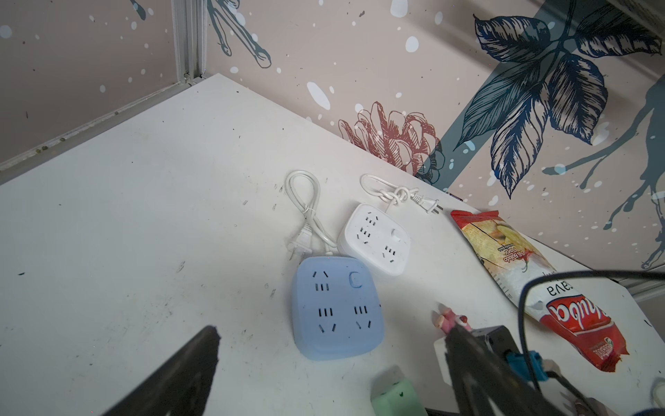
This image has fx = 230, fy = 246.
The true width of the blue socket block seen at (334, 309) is 0.102 m.
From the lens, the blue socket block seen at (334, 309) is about 0.246 m away.
